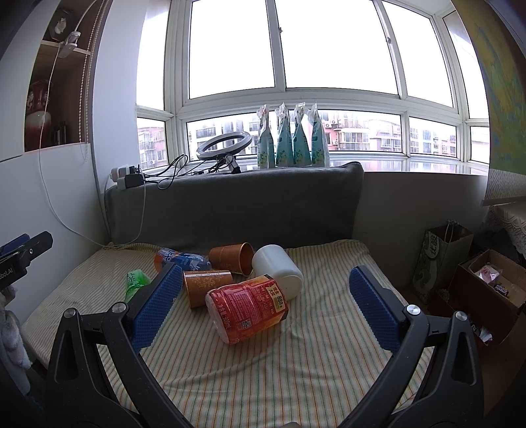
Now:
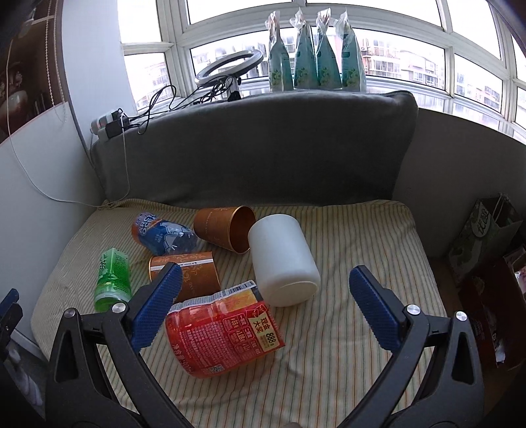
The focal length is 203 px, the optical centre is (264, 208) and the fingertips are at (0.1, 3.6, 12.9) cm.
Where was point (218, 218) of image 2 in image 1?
[230, 250]
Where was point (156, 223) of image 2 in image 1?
[180, 253]
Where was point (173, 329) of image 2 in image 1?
[219, 294]
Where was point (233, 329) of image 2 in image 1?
[257, 293]
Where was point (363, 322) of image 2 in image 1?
[338, 305]
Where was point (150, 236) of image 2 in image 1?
[176, 261]
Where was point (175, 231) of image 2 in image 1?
[197, 258]
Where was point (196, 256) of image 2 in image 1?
[218, 271]
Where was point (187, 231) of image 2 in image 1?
[205, 259]
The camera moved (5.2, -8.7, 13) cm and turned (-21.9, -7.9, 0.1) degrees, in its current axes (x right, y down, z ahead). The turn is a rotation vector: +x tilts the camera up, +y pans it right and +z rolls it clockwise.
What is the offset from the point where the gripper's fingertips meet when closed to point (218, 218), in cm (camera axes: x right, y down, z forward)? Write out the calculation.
Same point in image 1: (230, 250)
Lens distortion: small
Without the rotation = (230, 250) rotated by (21.9, 7.9, -0.1) degrees = (259, 171)
Shift in y = 171 − 218 = -47 px
Pixels from centre = 171 − 208 = -37 px
Depth = (focal length × move down − pixels from centre × move ahead) ÷ shift = (203 × (-8.7) − (-37) × 13) ÷ (-47) = (-1766.1 − (-481)) ÷ (-47) = -1285.1 ÷ (-47) = 27.3 cm
Right of the camera = (x − centre x) × depth ÷ focal length = (218 − 264) × 27.3 ÷ 203 = -6.2 cm
Down from the camera = (y − centre y) × depth ÷ focal length = (218 − 208) × 27.3 ÷ 203 = 1.3 cm
Offset = (right, down, depth) − fingertips = (-6.2, 1.3, 27.3) − (0.1, 3.6, 12.9) = (-6.3, -2.3, 14.4) cm
Between the fingers? no
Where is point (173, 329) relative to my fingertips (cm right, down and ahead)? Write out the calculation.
Same point in image 1: (219, 294)
Lens distortion: too large to triangulate
Depth by eye ≈ 13.5 cm
Right of the camera ≈ -7.6 cm
Down from the camera ≈ 10.1 cm
Offset = (right, down, depth) − fingertips = (-7.6, 10.1, 13.5) − (0.1, 3.6, 12.9) = (-7.7, 6.5, 0.6) cm
Between the fingers? no
